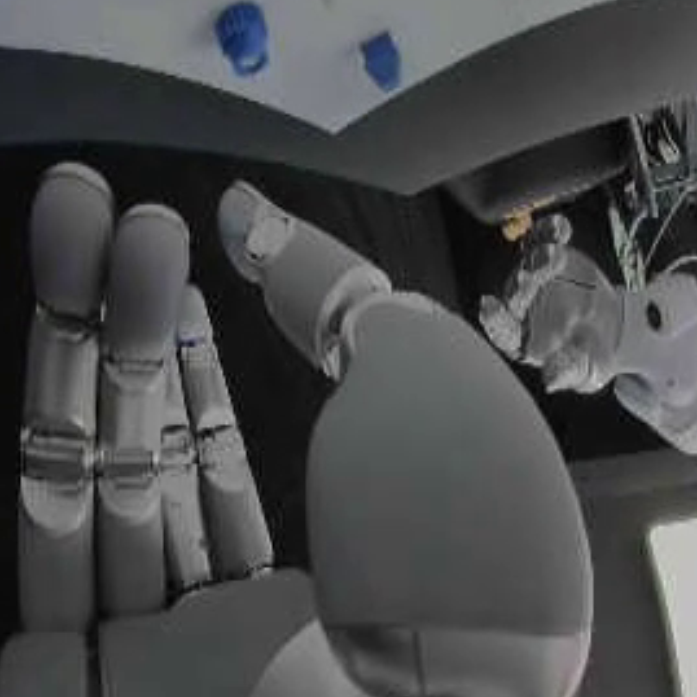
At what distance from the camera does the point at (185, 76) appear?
approximately 14.1 cm
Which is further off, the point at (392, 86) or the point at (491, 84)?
the point at (491, 84)
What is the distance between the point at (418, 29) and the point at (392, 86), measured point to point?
approximately 3.5 cm
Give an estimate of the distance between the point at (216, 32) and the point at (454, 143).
approximately 38.8 cm
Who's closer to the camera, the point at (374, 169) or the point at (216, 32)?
the point at (216, 32)
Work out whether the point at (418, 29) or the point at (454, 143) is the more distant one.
the point at (454, 143)
